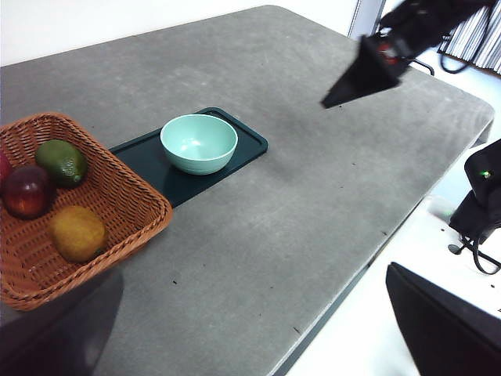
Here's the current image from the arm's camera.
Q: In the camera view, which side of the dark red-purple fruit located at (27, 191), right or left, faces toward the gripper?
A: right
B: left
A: A
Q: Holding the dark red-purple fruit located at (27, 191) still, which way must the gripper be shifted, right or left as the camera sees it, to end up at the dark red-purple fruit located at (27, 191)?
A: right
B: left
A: B
